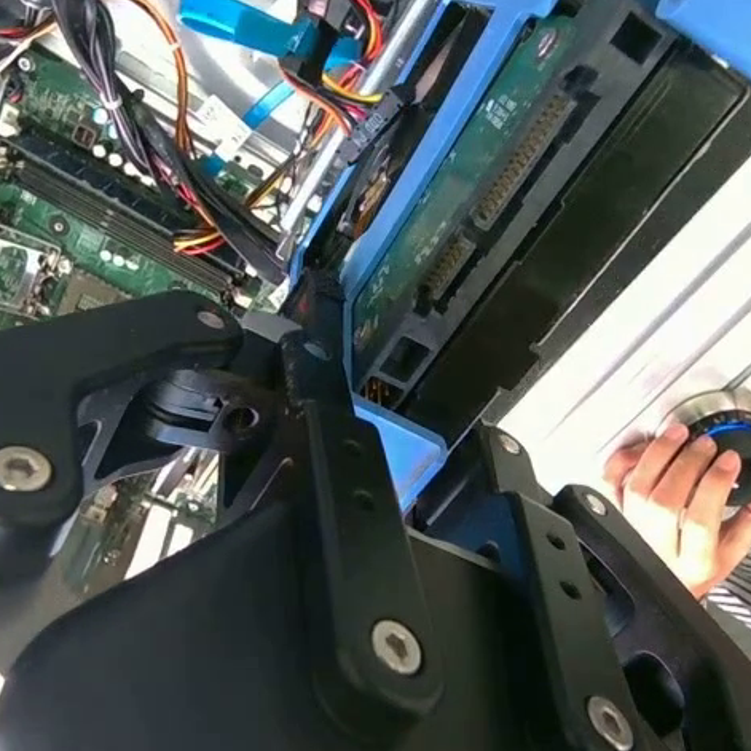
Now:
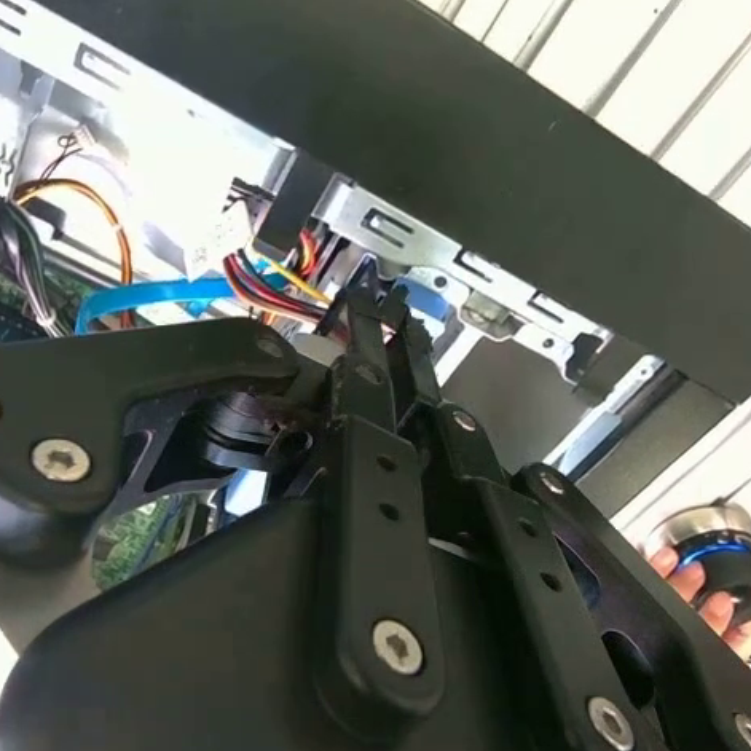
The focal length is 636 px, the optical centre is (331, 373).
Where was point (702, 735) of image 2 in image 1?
on the gripper
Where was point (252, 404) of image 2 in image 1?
moved
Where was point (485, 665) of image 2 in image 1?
on the gripper
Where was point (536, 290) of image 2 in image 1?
out of view
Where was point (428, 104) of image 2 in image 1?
out of view
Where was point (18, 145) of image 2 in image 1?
out of view
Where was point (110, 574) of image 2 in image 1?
hidden
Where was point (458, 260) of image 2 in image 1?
out of view
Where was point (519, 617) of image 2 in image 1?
on the gripper
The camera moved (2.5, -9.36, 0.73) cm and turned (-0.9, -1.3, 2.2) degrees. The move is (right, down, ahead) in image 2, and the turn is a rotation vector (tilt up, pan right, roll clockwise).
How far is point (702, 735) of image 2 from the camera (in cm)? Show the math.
Same point in image 1: it moves with the camera, so can't triangulate
Depth by eye ≈ 7.8 cm
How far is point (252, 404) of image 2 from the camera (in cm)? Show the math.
Same point in image 1: it moved, so can't triangulate
Depth by eye ≈ 10.7 cm
